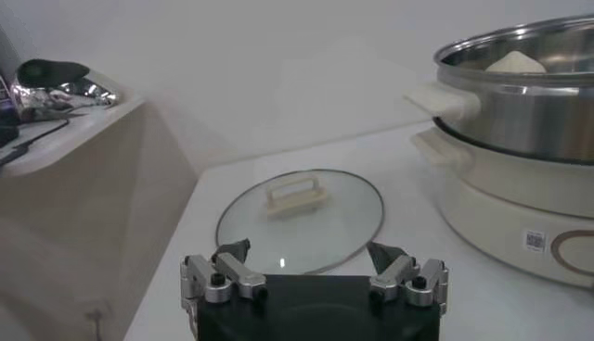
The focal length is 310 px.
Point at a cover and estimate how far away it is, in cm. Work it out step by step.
Location: (299, 218)
Edges: (218, 221), (383, 221)
Size in the image = 383 - 218 = 165 px
Actual size ~ 27.9 cm
Distance from the camera = focal length * actual size / size in the image = 310 * 27.9 / 165 = 52.4 cm
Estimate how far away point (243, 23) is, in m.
0.613
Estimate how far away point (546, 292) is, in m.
0.309
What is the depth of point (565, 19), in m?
0.398
